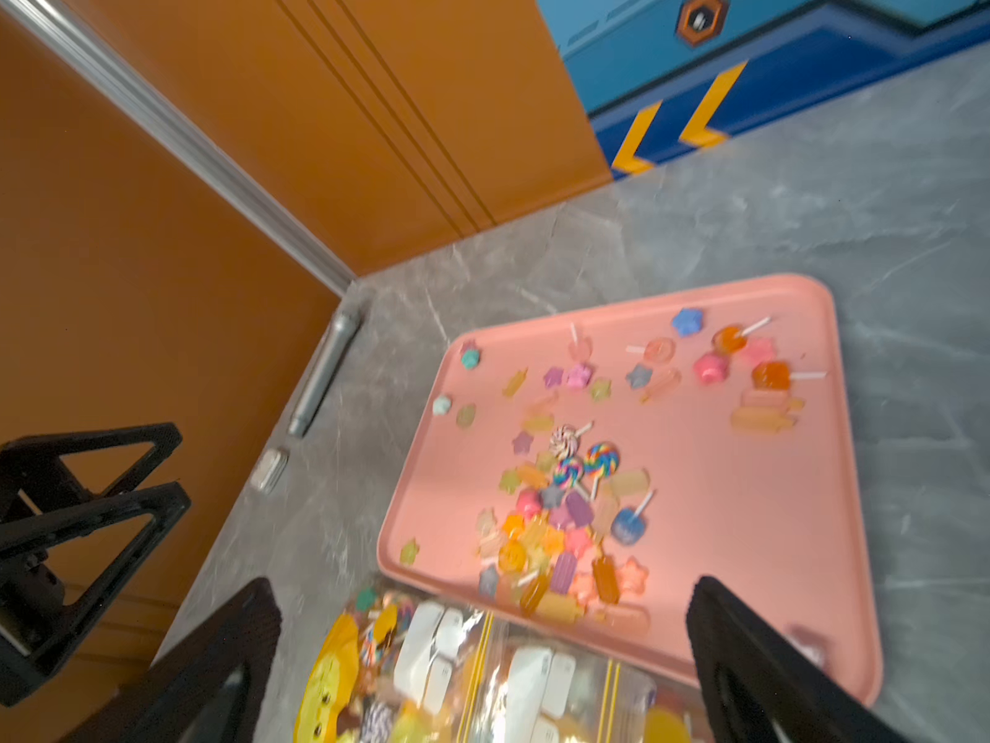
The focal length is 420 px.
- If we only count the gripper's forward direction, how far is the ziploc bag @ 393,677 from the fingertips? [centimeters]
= 12.1
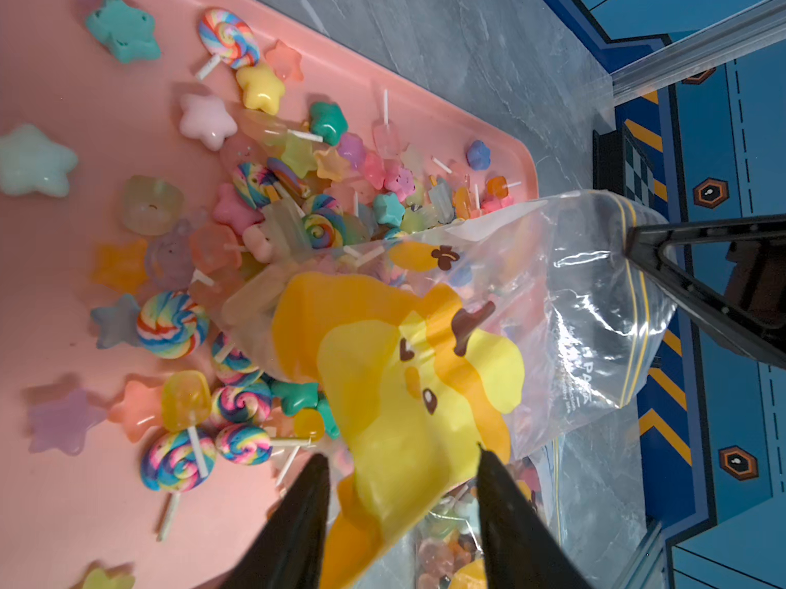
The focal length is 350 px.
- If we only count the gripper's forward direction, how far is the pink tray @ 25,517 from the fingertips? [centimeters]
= 0.9
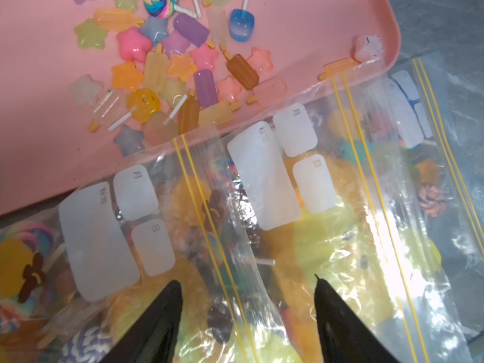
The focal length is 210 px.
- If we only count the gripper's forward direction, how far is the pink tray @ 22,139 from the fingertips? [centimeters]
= 7.9
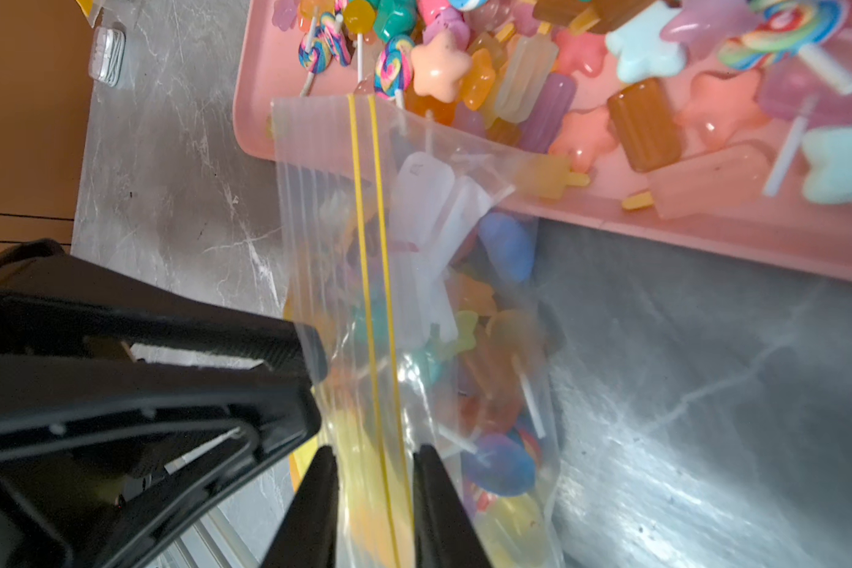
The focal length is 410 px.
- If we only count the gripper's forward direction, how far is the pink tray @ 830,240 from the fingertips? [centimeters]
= 3.2
